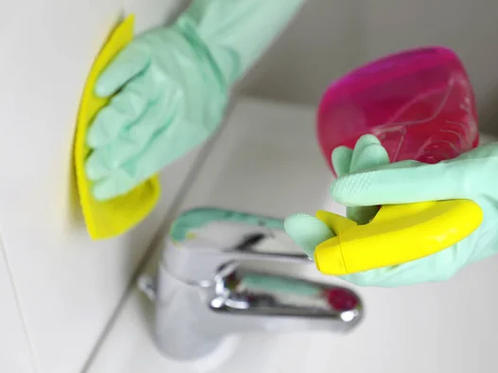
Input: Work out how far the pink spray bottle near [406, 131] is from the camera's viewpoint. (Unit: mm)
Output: Approx. 704 mm.
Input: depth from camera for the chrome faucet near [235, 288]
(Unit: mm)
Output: Approx. 738 mm.
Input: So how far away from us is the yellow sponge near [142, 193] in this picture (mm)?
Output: Approx. 729 mm.
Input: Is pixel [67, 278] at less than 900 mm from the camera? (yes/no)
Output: Yes.
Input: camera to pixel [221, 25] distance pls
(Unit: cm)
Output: Approx. 75.1 cm.
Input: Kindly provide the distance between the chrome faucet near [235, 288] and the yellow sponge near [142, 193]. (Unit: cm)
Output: Approx. 10.4 cm.
